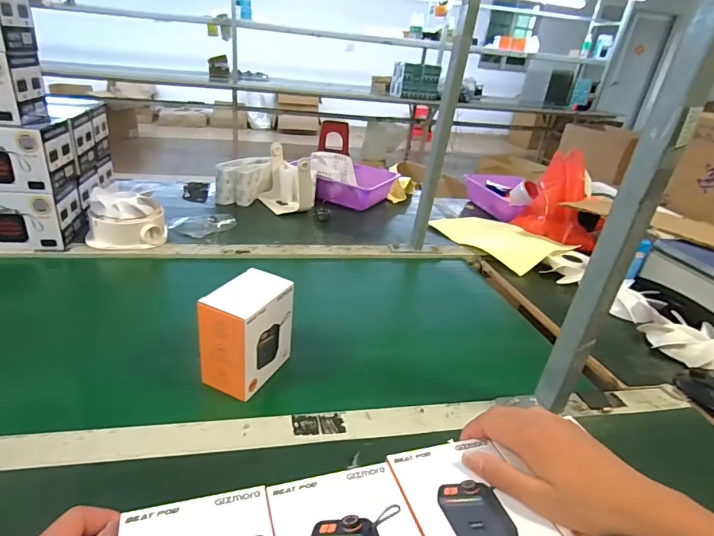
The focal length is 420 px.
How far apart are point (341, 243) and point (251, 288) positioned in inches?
16.32

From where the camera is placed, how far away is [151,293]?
79.0 centimetres

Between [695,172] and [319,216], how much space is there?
1.037 meters

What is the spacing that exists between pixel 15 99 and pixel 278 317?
0.532 m

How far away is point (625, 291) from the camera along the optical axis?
76.9 cm

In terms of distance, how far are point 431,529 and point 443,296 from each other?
0.545m

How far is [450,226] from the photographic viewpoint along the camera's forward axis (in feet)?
3.471

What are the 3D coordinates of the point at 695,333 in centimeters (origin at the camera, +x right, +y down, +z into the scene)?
(50.6, 9.8, 67.2)

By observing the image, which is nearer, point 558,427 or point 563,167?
point 558,427

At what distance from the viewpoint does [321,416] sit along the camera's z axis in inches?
17.96

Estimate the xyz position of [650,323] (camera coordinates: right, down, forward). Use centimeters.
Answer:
(45.0, 8.5, 68.6)

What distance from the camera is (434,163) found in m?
0.787

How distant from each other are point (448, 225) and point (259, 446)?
773 mm

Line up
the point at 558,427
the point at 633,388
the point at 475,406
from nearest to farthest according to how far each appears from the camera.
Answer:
the point at 558,427, the point at 475,406, the point at 633,388

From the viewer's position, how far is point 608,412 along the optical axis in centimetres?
52.2

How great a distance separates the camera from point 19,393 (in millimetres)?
713

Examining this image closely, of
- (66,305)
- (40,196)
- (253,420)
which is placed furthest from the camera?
(66,305)

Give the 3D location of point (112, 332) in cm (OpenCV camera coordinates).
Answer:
(-46.7, 12.3, 77.9)

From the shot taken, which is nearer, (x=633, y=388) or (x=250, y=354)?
(x=250, y=354)

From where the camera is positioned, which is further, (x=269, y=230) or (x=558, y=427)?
(x=269, y=230)

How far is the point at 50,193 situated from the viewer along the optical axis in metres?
0.649

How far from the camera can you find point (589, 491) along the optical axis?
11.99 inches

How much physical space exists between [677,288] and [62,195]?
104.3cm
